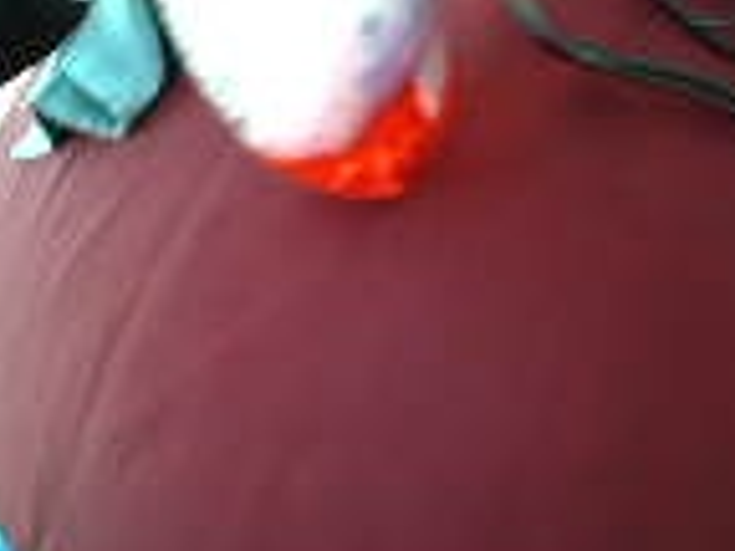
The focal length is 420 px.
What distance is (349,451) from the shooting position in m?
0.13

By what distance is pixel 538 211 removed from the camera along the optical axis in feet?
0.43

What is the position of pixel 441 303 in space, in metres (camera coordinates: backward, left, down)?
(-0.135, -0.024, 0.009)

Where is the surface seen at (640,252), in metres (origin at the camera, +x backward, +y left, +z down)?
(-0.112, -0.085, -0.006)

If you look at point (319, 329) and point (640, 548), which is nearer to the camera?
point (640, 548)

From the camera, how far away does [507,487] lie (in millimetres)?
108

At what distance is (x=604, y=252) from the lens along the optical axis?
117 millimetres

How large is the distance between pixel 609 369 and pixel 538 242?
1.83 inches

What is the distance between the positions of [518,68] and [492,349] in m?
0.12

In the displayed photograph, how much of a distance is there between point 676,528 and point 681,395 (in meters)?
0.04

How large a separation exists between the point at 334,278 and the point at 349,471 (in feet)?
0.23

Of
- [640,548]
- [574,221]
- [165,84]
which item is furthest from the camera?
[165,84]

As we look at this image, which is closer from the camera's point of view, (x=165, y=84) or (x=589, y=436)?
(x=589, y=436)

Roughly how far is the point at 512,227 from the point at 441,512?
0.309 ft

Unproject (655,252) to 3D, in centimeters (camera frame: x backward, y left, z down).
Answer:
(-11.0, -9.0, -0.6)

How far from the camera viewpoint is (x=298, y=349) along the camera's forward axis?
14.4cm

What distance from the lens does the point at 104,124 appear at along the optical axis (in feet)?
0.72

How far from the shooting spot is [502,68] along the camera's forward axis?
6.13 inches

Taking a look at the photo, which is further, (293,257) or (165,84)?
(165,84)

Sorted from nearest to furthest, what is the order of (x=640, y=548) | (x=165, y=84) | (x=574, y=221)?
(x=640, y=548) < (x=574, y=221) < (x=165, y=84)

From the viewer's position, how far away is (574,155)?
131 mm

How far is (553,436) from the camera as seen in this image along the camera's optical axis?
108mm

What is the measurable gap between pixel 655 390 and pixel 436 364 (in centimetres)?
6.8
